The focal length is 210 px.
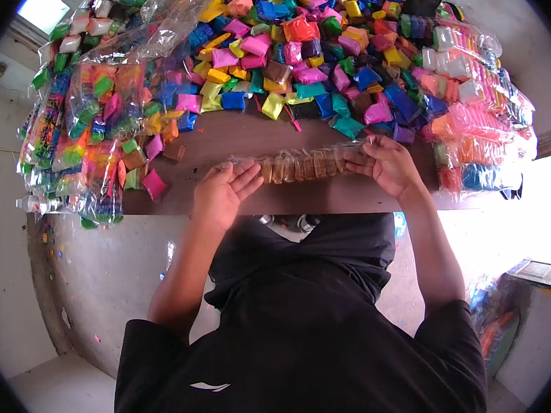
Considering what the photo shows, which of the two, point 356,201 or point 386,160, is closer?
point 386,160

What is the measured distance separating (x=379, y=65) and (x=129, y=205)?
2.412 feet

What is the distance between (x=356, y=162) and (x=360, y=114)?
141 mm

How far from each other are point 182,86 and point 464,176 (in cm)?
66.7

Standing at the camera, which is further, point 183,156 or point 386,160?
point 183,156

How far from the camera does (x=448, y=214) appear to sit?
974mm

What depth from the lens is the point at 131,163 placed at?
0.459 m

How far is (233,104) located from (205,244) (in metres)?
0.313

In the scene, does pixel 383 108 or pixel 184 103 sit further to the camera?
pixel 184 103

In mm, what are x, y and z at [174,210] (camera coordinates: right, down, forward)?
(-244, 10, 473)

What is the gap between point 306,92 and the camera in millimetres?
398

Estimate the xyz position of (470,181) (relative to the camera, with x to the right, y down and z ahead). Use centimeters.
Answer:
(39.3, -4.9, 28.6)

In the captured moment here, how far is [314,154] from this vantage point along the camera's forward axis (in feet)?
1.274

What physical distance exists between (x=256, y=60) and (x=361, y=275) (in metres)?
0.552

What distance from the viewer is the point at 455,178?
333 millimetres

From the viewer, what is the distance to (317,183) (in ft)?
1.441

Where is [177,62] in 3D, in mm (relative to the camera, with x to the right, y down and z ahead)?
(-253, -369, 409)

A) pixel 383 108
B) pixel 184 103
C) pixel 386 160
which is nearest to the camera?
pixel 386 160

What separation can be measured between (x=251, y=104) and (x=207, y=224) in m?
0.295

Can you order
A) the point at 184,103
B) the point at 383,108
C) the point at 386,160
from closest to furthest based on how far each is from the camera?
the point at 386,160, the point at 383,108, the point at 184,103

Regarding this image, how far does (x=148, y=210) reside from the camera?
1.582ft

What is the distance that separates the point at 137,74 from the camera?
1.242 feet

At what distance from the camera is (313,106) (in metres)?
0.428
